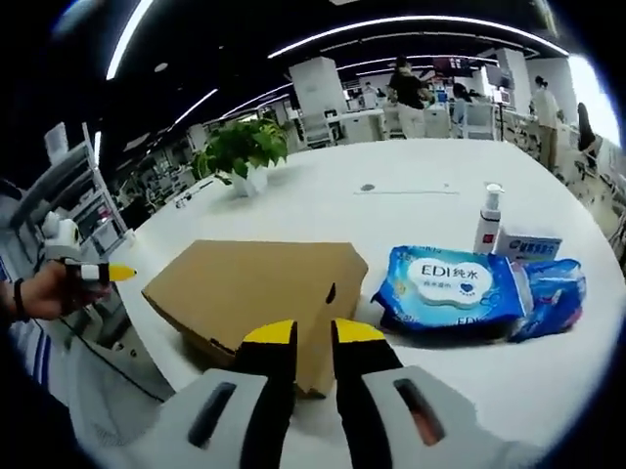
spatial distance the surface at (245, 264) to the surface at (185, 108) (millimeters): 6485
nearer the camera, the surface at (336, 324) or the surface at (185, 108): surface at (336, 324)
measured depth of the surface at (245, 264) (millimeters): 236
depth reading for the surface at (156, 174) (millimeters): 4515
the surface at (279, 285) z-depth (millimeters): 188
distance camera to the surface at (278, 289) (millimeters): 184
